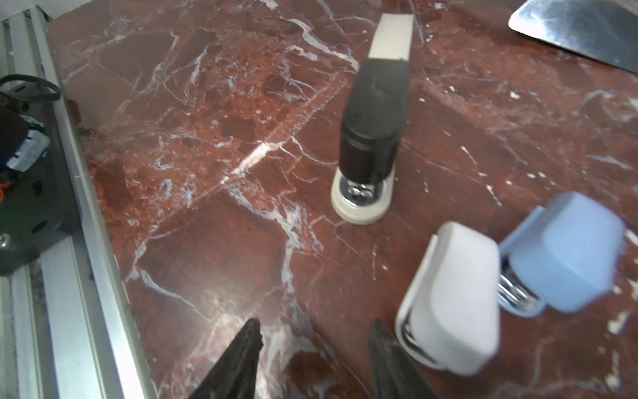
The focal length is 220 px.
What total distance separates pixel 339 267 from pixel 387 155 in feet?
0.216

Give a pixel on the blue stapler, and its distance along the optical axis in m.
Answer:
(566, 255), 0.087 m

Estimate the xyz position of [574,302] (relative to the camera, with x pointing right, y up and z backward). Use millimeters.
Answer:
(101, -36, -86)

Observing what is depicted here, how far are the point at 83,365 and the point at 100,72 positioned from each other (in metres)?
0.269

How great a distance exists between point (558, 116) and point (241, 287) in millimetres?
236

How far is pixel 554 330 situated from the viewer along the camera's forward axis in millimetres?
107

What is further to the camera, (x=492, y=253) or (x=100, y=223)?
(x=100, y=223)

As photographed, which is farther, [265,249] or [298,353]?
[265,249]

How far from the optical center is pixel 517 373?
0.334 ft

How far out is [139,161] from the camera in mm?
183

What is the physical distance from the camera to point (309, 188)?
15.4 centimetres

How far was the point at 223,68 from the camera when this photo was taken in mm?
222

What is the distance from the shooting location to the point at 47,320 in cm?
13.8

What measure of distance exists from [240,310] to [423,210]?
12.2 centimetres

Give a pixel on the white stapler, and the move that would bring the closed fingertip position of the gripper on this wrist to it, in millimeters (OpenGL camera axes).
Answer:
(452, 297), offset (56, 15, 7)

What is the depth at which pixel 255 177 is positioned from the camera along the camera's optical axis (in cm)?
16.4

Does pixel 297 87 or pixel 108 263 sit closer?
pixel 108 263

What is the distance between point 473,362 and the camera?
80mm

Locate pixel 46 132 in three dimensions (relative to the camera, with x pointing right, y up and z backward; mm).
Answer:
(-230, 56, -195)
